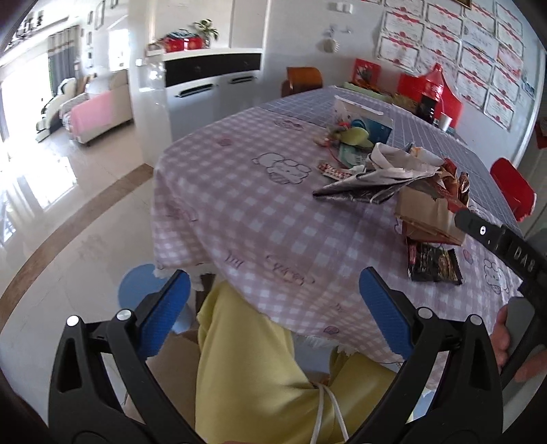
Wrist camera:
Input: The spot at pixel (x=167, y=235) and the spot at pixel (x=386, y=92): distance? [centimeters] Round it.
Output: Roughly 142 cm.
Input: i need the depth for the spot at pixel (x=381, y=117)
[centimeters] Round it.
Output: Approximately 32 cm.
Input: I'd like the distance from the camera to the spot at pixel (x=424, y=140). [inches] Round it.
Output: It's about 21 in away.
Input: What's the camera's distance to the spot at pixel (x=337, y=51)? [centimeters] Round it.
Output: I'd estimate 109 cm.
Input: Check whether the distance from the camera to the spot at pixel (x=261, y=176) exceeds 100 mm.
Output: Yes
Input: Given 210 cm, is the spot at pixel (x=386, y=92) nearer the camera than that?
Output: Yes
